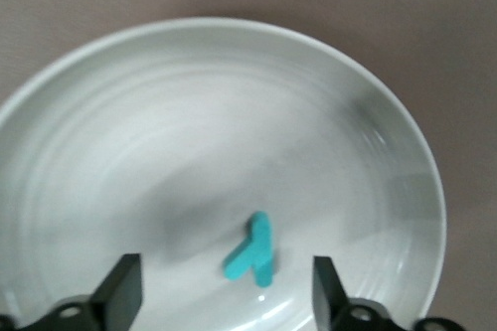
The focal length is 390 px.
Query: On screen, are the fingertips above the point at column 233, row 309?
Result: Yes.
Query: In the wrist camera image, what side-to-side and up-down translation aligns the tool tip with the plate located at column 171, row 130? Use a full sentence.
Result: Aligning the claw with the plate located at column 171, row 130 in the tool frame takes 0.9 inches left and 2.4 inches up.
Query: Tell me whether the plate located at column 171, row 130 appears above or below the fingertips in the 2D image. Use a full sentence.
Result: In the 2D image, the plate located at column 171, row 130 is above the fingertips.
